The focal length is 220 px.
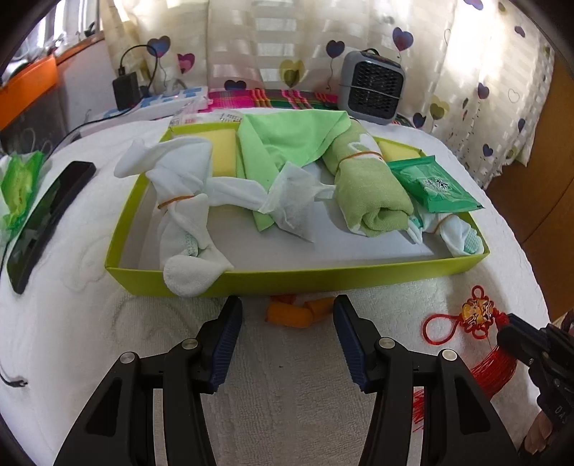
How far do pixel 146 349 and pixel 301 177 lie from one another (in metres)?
0.157

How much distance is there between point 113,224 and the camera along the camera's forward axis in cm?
14.1

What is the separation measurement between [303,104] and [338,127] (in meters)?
0.251

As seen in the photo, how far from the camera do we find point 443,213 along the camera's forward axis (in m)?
0.145

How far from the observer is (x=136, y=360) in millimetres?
62

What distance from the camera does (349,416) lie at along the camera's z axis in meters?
0.092

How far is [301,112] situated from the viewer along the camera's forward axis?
0.175m

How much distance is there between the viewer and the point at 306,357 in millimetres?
111

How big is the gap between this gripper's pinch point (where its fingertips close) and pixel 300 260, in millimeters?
28

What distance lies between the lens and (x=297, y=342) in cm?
11.6

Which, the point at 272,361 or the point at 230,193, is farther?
the point at 230,193

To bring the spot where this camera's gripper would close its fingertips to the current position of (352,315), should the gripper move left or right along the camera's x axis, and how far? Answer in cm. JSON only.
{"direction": "right", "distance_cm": 3.1}

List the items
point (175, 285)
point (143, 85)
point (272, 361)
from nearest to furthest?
point (175, 285) → point (272, 361) → point (143, 85)

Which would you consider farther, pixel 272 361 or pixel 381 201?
pixel 381 201

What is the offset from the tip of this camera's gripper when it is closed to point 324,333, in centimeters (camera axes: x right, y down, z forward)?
(2.3, 1.8, -1.0)

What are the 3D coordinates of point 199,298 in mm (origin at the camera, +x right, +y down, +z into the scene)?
(-52, 33, 122)

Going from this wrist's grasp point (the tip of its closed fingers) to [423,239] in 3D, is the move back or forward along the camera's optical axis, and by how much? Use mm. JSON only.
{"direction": "forward", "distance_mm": 37}

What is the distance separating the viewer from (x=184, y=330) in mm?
111

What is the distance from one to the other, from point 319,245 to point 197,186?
3.42 inches

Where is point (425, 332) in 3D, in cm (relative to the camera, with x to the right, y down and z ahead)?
(9.9, 6.3, 12.5)

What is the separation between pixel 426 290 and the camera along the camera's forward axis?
145mm

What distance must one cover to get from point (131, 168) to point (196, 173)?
0.128ft

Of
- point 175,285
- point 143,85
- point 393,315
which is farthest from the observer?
point 143,85

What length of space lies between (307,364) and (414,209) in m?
0.146

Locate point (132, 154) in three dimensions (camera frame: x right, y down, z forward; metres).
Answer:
(-0.082, -0.048, 0.090)

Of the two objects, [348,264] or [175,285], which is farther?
[348,264]

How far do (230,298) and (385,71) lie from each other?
1.326 ft
